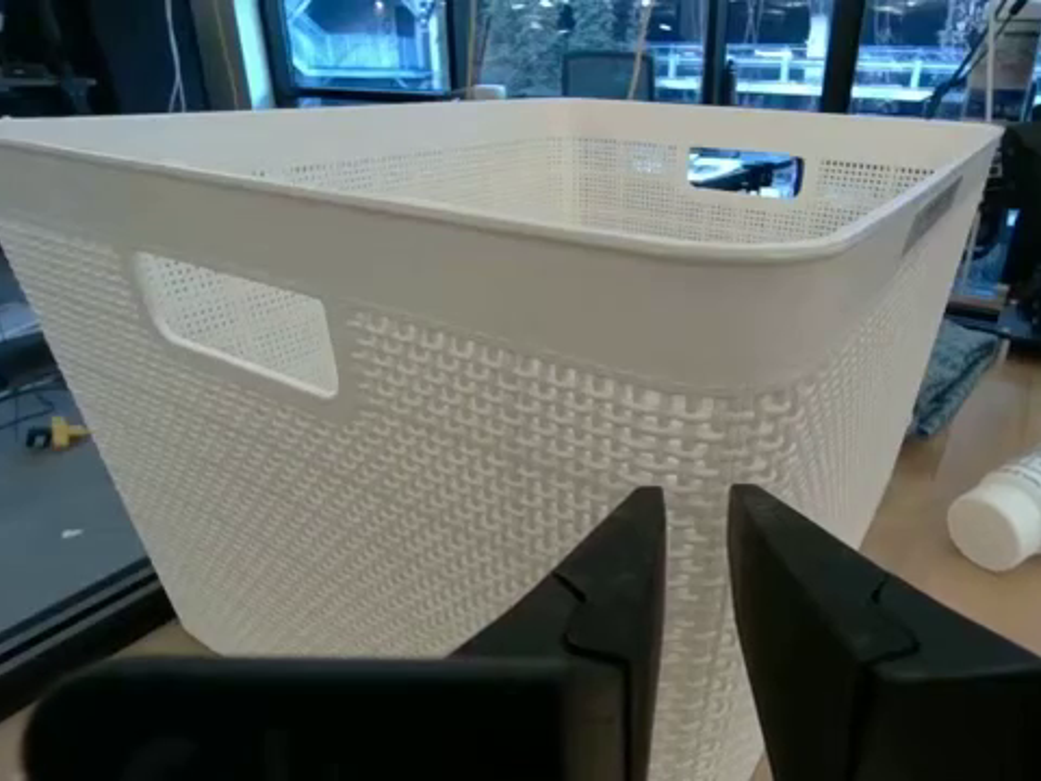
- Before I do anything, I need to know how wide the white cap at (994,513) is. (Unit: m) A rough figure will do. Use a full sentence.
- The white cap at (994,513) has a width of 0.05 m.
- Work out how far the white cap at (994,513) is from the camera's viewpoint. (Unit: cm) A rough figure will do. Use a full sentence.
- Relative to the camera, the white cap at (994,513) sits at a depth of 37 cm.
